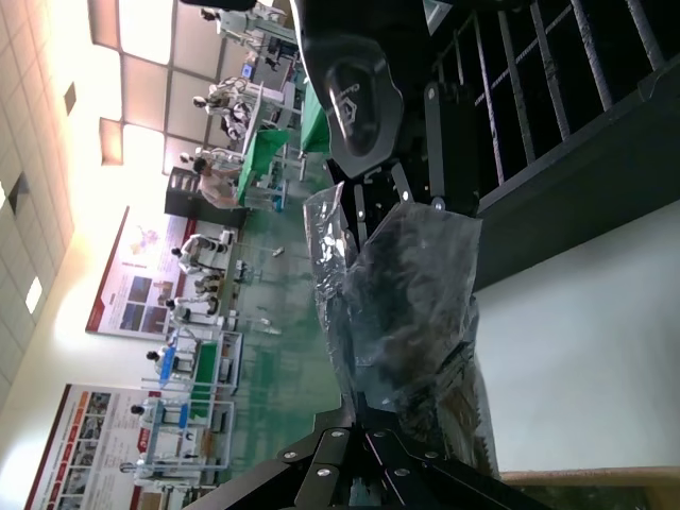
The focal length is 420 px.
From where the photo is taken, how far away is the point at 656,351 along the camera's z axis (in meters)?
0.38

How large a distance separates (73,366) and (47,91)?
164.20 inches

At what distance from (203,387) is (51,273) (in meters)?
3.28

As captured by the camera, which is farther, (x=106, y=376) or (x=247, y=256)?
(x=247, y=256)

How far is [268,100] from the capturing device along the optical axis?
233.86 inches

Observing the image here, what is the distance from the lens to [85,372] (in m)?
6.69

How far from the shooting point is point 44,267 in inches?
258.85

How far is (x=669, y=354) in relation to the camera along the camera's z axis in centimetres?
36.4

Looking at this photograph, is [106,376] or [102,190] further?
[102,190]

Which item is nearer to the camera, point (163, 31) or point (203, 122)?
point (163, 31)

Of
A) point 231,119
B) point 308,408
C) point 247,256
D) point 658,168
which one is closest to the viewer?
point 658,168

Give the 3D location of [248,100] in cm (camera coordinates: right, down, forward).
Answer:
(-125.5, -215.0, 586.0)

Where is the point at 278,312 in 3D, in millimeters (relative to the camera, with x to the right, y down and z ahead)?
(-703, 723, 5046)

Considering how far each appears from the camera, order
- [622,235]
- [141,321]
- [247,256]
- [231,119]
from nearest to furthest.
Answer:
[622,235], [231,119], [141,321], [247,256]

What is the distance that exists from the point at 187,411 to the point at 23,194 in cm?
376.7

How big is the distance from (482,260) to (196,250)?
4.74m

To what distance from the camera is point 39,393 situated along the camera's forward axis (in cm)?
635.1

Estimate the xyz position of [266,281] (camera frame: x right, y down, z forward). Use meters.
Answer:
(-1.043, 0.412, 6.145)

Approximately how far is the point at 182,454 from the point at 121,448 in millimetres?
1124

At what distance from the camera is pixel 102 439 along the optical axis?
6.39m

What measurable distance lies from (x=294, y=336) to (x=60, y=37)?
532.1 cm

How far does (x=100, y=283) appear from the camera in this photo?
23.782 ft

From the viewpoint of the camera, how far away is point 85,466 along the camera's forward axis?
618.4cm
